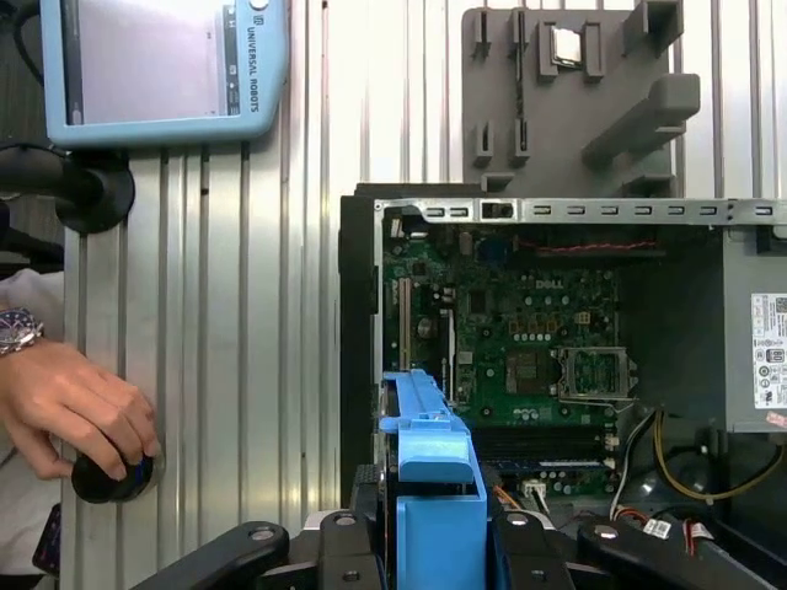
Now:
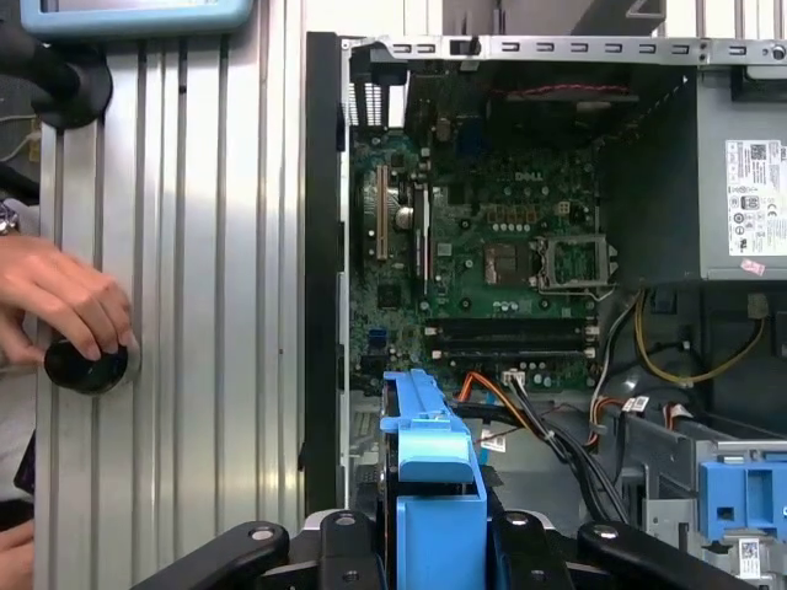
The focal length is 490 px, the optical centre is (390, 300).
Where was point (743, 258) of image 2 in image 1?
[768, 411]
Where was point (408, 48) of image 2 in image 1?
[441, 212]
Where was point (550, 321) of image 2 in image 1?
[569, 429]
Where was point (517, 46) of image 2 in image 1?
[548, 209]
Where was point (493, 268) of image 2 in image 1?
[514, 376]
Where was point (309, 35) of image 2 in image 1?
[343, 198]
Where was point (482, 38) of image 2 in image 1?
[515, 202]
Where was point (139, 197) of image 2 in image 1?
[162, 299]
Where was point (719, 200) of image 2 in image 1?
[745, 353]
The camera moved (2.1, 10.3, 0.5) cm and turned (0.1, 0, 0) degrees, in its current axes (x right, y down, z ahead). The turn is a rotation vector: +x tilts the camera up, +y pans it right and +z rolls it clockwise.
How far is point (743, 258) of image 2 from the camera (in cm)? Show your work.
In image 1: (768, 411)
Lens distortion: small
Corrected for the turn = (768, 411) rotated by (-0.1, 0, 0) degrees = (768, 412)
Shift in y = 412 - 258 = 154 px
Pixels from centre = 412 - 300 = 112 px
Depth = (focal length * move down - pixels from centre * move ahead) / shift = (490 * 10.3 - 112 * 0.5) / 154 = (5047 - 56) / 154 = 4991 / 154 = 32.4 cm
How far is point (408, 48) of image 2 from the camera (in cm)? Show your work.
In image 1: (441, 212)
Lens distortion: small
Corrected for the turn = (441, 212) rotated by (-0.1, 0, 0) degrees = (441, 213)
Shift in y = 213 - 48 = 165 px
Pixels from centre = 213 - 300 = -87 px
Depth = (focal length * move down - pixels from centre * move ahead) / shift = (490 * 10.3 - (-87) * 0.5) / 165 = (5047 - (-43.5)) / 165 = 5090.5 / 165 = 30.9 cm
